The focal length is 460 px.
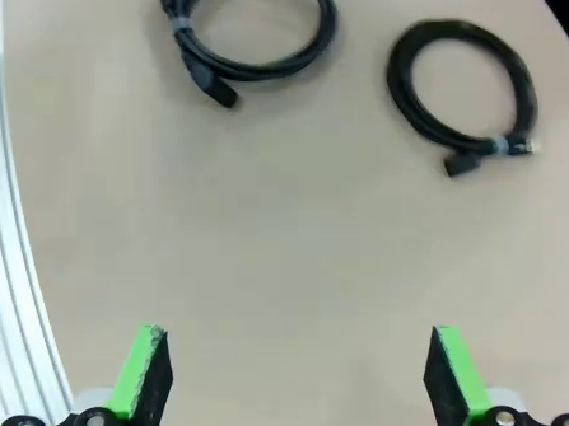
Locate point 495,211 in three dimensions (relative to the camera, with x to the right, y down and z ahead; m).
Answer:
(0.188, -0.002, 0.380)

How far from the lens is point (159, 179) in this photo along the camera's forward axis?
0.374m

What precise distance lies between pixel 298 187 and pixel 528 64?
286 millimetres

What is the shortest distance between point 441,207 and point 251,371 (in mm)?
208

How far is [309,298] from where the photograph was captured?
0.356 m

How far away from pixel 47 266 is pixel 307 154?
0.791 feet

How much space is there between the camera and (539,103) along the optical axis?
1.343ft

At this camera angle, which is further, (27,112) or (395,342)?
(27,112)

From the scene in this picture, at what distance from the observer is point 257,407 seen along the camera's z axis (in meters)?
0.334

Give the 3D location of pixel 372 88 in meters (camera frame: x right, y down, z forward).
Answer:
(0.080, -0.114, 0.403)

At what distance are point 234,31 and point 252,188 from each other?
0.159 m

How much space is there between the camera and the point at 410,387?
0.341 metres

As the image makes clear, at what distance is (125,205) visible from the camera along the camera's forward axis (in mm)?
368

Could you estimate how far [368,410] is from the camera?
33.6 centimetres

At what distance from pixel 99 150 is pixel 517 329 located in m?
0.397

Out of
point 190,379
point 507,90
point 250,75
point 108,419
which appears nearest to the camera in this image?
point 108,419

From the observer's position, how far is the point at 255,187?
37.6 centimetres

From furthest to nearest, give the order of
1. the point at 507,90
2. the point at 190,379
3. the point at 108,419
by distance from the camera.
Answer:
the point at 507,90 → the point at 190,379 → the point at 108,419

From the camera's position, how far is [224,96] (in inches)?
14.70

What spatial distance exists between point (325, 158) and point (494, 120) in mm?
173

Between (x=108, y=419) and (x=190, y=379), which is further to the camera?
(x=190, y=379)

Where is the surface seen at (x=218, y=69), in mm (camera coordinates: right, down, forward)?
(-56, -122, 373)

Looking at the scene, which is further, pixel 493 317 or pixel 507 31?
pixel 507 31
